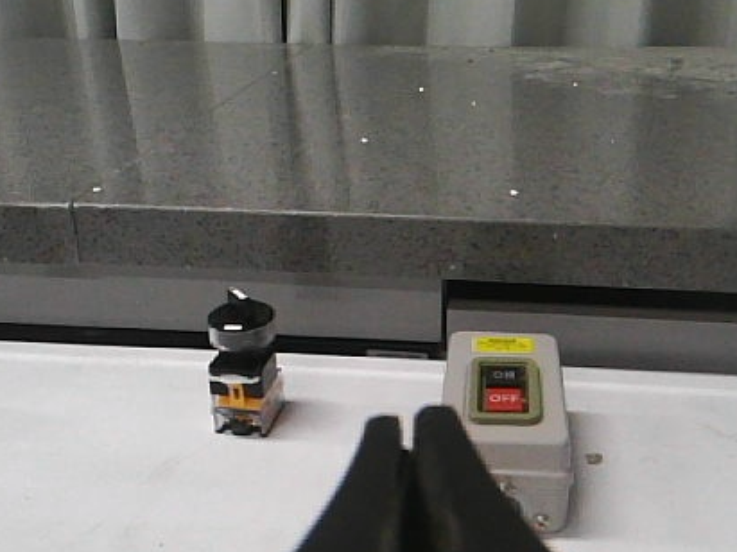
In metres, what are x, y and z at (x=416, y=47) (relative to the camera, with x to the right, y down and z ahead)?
(0.060, -0.283, 1.080)

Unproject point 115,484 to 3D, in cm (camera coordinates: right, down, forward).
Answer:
(-12.3, 10.1, 44.3)

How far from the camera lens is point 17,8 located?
117.5 centimetres

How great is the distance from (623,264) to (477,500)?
16.84 inches

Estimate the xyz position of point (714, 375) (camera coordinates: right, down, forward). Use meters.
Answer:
(0.205, 0.059, 0.522)

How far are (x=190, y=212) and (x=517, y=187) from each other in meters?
0.203

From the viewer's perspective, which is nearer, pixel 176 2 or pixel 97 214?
pixel 97 214

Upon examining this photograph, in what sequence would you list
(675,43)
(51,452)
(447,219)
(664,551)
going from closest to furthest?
(664,551) < (51,452) < (447,219) < (675,43)

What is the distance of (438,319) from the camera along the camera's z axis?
1.793 feet

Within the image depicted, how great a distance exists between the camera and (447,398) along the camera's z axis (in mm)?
421

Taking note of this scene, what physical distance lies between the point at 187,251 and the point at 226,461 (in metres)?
0.138

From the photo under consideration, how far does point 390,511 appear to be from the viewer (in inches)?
3.43

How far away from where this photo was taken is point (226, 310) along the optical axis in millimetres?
463

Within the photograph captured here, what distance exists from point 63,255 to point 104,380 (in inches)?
3.18

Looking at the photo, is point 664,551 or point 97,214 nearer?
point 664,551

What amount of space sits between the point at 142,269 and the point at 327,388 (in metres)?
0.137

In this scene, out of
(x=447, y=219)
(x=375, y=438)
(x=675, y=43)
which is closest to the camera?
(x=375, y=438)

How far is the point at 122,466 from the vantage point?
0.456m

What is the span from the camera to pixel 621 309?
1.707 ft

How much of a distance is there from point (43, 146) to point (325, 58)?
425 millimetres

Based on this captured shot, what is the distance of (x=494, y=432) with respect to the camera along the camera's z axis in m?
0.388

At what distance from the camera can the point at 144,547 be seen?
0.402 metres

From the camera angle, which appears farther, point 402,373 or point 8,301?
point 8,301
